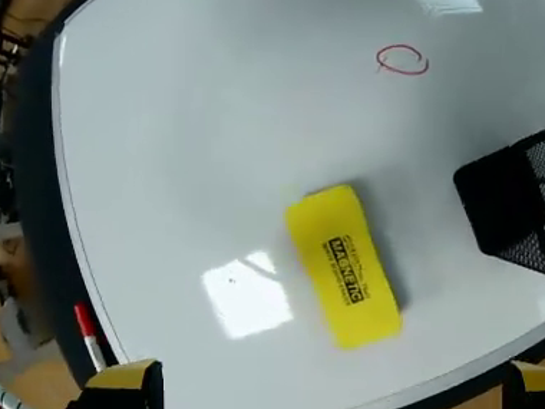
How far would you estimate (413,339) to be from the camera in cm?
20.0

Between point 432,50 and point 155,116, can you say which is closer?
point 432,50

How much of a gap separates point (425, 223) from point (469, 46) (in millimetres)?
163

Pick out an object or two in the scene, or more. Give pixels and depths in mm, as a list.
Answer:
- eraser (344, 264): 189 mm

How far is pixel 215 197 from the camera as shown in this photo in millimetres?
240

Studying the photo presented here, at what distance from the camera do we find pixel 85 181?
27.8 centimetres

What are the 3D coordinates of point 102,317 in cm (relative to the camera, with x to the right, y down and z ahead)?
(-18.8, 11.1, 27.1)

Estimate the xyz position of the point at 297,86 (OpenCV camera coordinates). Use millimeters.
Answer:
(17, -93, 227)

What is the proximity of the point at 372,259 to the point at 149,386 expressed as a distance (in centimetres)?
15.3

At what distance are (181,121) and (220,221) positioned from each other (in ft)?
0.311

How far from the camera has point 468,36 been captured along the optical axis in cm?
19.3

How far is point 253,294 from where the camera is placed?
231mm

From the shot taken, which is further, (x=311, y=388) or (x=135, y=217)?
(x=135, y=217)

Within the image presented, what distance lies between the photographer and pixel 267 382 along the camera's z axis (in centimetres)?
22.8

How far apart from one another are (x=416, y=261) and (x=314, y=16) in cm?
22.2

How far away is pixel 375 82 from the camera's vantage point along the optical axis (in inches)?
8.37

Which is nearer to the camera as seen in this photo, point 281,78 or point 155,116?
point 281,78

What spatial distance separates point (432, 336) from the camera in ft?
0.645
